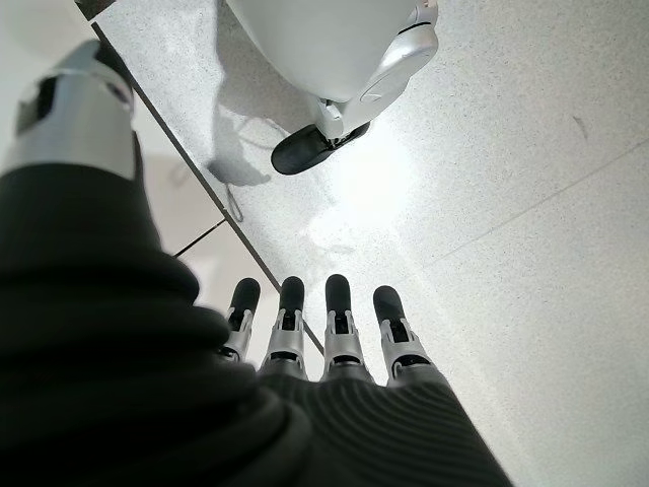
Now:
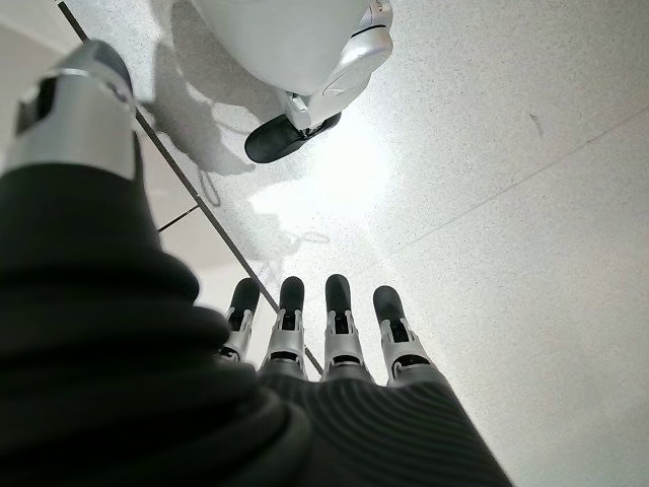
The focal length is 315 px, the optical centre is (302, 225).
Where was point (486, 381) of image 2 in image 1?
[530, 405]
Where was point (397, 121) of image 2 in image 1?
[428, 127]
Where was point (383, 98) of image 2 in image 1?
[414, 105]
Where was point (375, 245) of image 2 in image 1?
[407, 257]
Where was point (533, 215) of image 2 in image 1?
[580, 224]
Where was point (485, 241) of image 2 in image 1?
[527, 253]
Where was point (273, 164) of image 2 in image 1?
[299, 176]
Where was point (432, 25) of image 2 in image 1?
[465, 28]
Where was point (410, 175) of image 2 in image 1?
[443, 183]
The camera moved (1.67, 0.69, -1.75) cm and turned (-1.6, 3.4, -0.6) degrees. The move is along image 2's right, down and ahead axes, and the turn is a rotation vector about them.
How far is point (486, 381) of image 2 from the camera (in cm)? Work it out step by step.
Same point in image 1: (530, 405)
Lens distortion: too large to triangulate
Estimated depth ≈ 74.4 cm
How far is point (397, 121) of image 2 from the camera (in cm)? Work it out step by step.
Same point in image 1: (428, 127)
Lens distortion: small
Corrected for the turn = (428, 127) rotated by (1.6, -3.4, 0.6) degrees = (409, 121)
Shift in x = 409 − 397 = 12 px
Pixels from centre = 409 − 302 = 107 px
Depth = (focal length × move right − pixels from centre × move ahead) ÷ shift = (315 × 1.67 − 107 × (-1.75)) ÷ 12 = (526.05 − (-187.25)) ÷ 12 = 713.3 ÷ 12 = 59.4 cm
